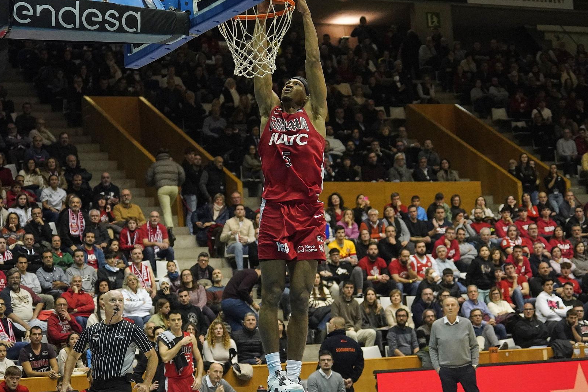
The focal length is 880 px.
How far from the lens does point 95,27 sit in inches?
269

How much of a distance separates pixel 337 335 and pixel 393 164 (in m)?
8.05

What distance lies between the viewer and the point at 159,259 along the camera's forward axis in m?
15.1

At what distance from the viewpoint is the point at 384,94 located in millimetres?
22368

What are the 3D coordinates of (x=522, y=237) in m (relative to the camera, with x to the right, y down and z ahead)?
(4.53, 0.82, 17.44)

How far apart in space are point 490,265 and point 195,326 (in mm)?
5939

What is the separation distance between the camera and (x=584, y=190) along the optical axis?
71.7ft

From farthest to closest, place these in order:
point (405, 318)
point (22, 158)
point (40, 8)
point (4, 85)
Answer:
point (4, 85) → point (22, 158) → point (405, 318) → point (40, 8)

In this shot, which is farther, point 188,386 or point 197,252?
point 197,252

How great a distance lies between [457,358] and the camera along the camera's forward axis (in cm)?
1111

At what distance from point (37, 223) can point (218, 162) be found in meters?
3.97

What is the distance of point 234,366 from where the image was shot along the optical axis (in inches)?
474

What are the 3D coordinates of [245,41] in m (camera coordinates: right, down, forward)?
(-0.39, -1.24, 7.09)

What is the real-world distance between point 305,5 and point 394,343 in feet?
26.4

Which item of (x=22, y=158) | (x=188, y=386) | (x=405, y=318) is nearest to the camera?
(x=188, y=386)

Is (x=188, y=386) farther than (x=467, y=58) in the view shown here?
No

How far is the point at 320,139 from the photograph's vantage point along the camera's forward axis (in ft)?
20.2

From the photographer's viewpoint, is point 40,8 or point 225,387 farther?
point 225,387

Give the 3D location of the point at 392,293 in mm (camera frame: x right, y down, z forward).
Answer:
(1563, 1551, 14005)

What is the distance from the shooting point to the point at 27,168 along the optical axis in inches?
607

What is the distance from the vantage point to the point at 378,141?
65.7ft

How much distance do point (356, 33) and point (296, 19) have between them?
92.4 inches

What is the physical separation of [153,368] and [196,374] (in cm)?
200
